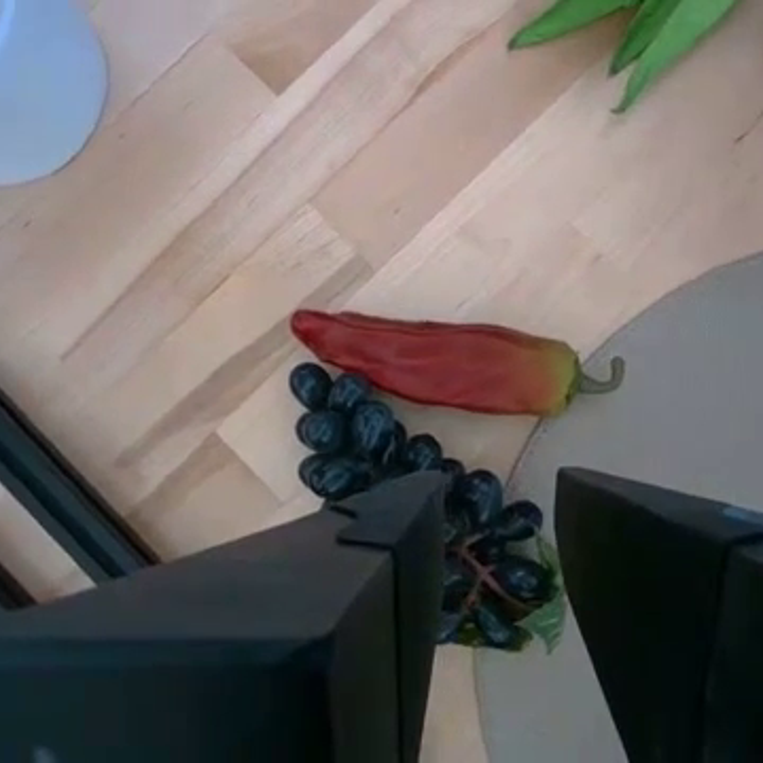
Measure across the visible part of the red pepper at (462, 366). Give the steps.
Actual span ≈ 14.1 cm
Endpoints: (313, 353), (619, 381)
Span in pixels = √((619 − 313)² + (381 − 353)²) = 307 px
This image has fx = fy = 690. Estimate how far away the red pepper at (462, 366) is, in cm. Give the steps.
Depth = focal length × actual span ÷ span in pixels = 690 × 14.1 ÷ 307 = 31.7 cm
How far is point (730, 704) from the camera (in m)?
0.062
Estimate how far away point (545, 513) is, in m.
0.317
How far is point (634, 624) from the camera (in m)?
0.080
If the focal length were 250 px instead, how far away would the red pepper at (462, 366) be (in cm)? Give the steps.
Depth = focal length × actual span ÷ span in pixels = 250 × 14.1 ÷ 307 = 11.5 cm
